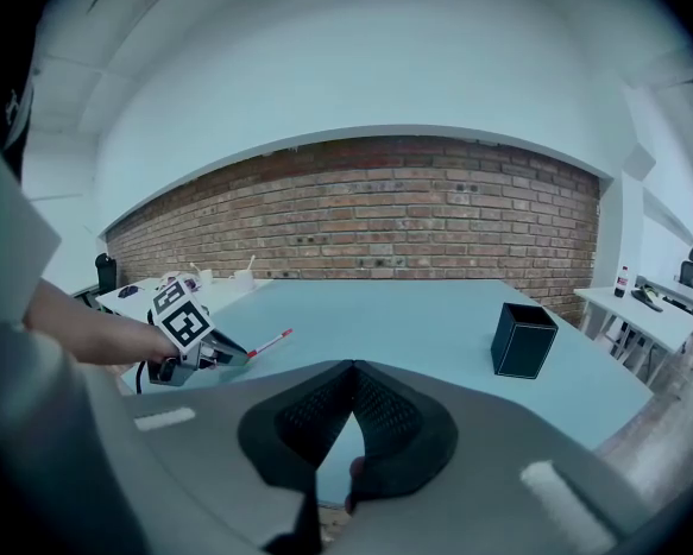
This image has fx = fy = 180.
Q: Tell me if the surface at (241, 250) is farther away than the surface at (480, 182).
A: yes
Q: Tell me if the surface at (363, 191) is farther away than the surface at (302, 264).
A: no
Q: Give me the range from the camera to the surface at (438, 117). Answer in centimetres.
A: 49.8 centimetres
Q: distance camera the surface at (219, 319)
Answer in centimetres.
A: 53.3 centimetres
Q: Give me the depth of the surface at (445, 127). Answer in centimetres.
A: 51.5 centimetres
